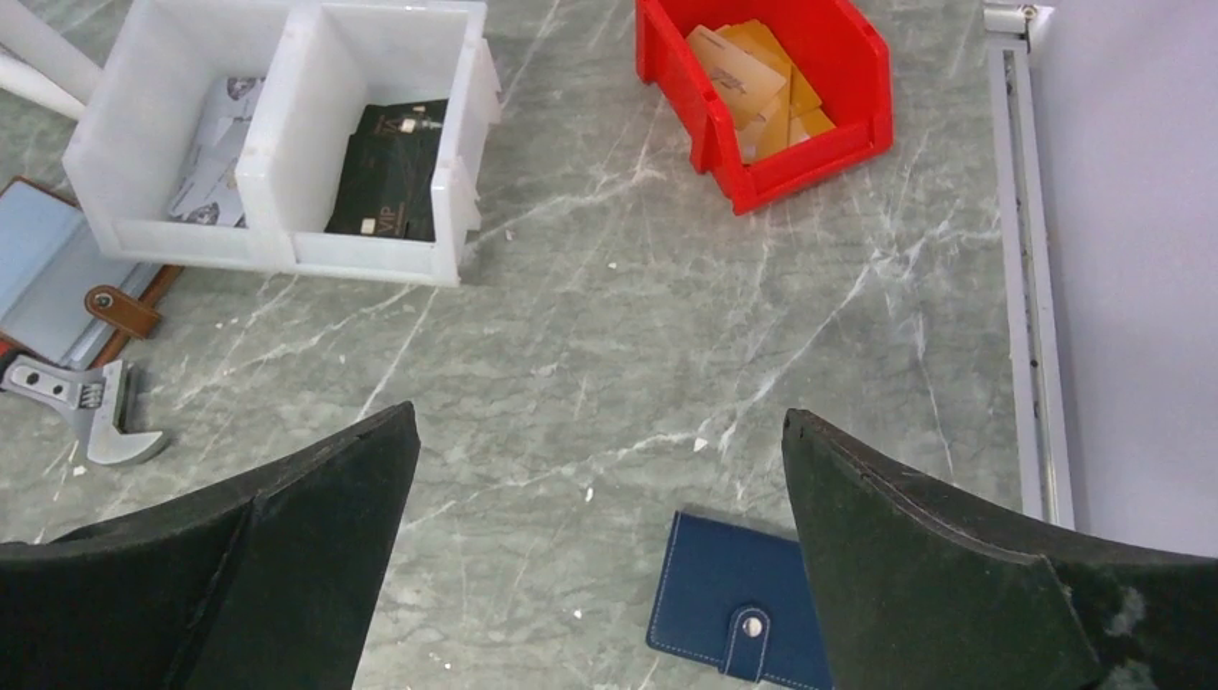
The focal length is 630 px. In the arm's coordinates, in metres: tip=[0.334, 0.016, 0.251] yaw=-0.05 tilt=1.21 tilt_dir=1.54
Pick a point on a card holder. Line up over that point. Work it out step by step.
Card holder: at (733, 611)
Spot straight below the gripper: (632, 507)
Error right in the picture ≈ 0.055 m
Error up in the picture ≈ -0.057 m
Picture right, in the arm's axes = (cos(yaw), sin(yaw)) = (cos(-0.05), sin(-0.05)) = (0.999, -0.050)
Picture up, in the arm's axes = (-sin(yaw), cos(yaw)) = (0.050, 0.999)
Move = error right × picture right + error up × picture up = 0.055 × (0.999, -0.050) + (-0.057) × (0.050, 0.999) = (0.052, -0.060) m
Target = tip + move = (0.334, 0.016) + (0.052, -0.060) = (0.386, -0.044) m
Length of the move = √(0.052² + (-0.060)²) = 0.079 m
Lined up before moving (within 0.02 m)? 0.079 ≥ 0.02, so no
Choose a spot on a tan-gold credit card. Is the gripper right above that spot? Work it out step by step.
Tan-gold credit card: at (746, 82)
Spot straight below the gripper: (632, 507)
Error right in the picture ≈ 0.085 m
Error up in the picture ≈ 0.301 m
Picture right, in the arm's axes = (cos(yaw), sin(yaw)) = (cos(-0.05), sin(-0.05)) = (0.999, -0.050)
Picture up, in the arm's axes = (-sin(yaw), cos(yaw)) = (0.050, 0.999)
Move = error right × picture right + error up × picture up = 0.085 × (0.999, -0.050) + 0.301 × (0.050, 0.999) = (0.100, 0.296) m
Target = tip + move = (0.334, 0.016) + (0.100, 0.296) = (0.434, 0.312) m
Length of the move = √(0.100² + 0.296²) = 0.312 m
Lined up (within 0.02 m)? 0.312 ≥ 0.02, so no
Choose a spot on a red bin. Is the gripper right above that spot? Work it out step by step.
Red bin: at (835, 46)
Spot straight below the gripper: (632, 507)
Error right in the picture ≈ 0.141 m
Error up in the picture ≈ 0.299 m
Picture right, in the arm's axes = (cos(yaw), sin(yaw)) = (cos(-0.05), sin(-0.05)) = (0.999, -0.050)
Picture up, in the arm's axes = (-sin(yaw), cos(yaw)) = (0.050, 0.999)
Move = error right × picture right + error up × picture up = 0.141 × (0.999, -0.050) + 0.299 × (0.050, 0.999) = (0.156, 0.292) m
Target = tip + move = (0.334, 0.016) + (0.156, 0.292) = (0.490, 0.308) m
Length of the move = √(0.156² + 0.292²) = 0.331 m
Lined up (within 0.02 m)? 0.331 ≥ 0.02, so no
